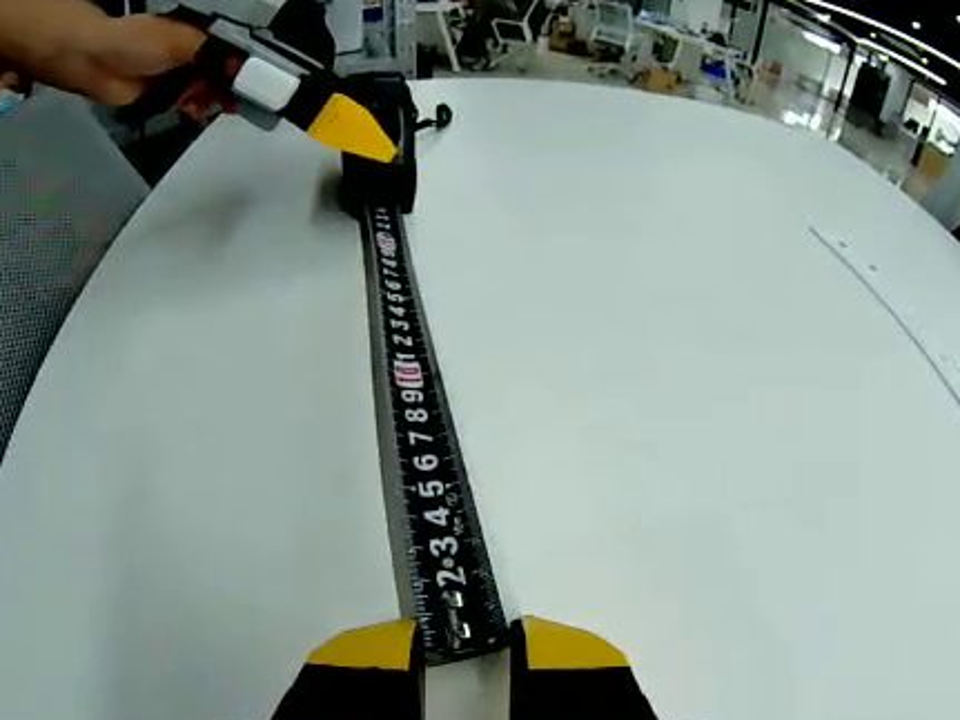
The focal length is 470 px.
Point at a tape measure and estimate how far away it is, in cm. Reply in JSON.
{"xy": [430, 509], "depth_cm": 13.9}
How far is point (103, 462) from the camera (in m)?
0.153
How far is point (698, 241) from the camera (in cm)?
27.7
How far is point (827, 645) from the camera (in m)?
0.116
